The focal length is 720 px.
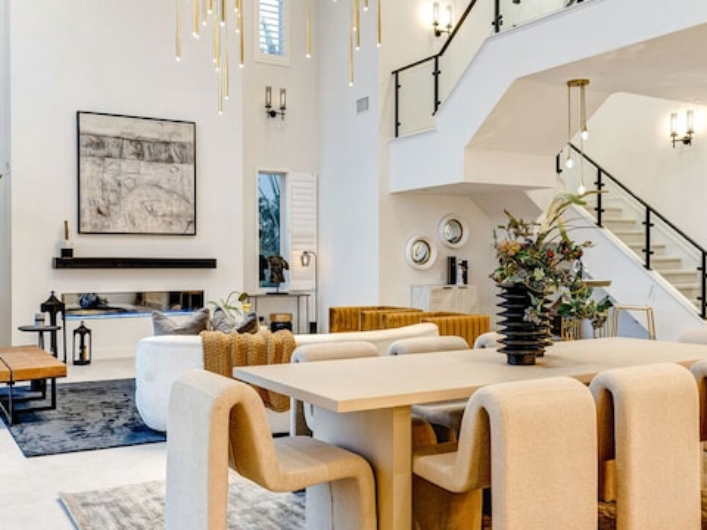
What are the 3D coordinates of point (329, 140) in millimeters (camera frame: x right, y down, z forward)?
(-382, -1953, 11294)

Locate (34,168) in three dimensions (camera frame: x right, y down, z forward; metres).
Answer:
(-3.99, -1.21, 8.97)

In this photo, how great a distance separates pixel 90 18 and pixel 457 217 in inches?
228

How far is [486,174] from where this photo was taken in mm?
8814

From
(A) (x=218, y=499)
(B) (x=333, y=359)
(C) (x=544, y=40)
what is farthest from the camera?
(C) (x=544, y=40)

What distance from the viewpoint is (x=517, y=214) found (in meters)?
10.8

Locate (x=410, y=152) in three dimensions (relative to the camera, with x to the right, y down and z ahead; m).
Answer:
(0.77, -1.52, 9.75)

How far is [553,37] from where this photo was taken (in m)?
6.90

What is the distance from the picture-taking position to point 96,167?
9310 millimetres

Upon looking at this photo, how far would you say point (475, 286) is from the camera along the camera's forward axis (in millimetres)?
10988

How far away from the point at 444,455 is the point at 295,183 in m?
8.83

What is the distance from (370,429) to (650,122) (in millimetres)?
9052

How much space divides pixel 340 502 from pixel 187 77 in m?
8.22

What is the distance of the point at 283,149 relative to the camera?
37.1ft

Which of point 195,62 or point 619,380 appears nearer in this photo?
point 619,380

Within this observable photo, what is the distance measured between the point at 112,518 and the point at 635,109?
31.3 ft

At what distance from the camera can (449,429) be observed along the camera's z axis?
11.7ft

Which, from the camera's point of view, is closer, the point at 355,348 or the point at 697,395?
the point at 697,395

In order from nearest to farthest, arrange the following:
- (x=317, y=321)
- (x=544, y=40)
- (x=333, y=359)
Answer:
(x=333, y=359) < (x=544, y=40) < (x=317, y=321)

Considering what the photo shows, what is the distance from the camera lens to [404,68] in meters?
9.94

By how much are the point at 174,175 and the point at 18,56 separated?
2.37 metres

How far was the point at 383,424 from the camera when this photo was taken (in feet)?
9.21

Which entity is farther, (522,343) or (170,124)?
(170,124)
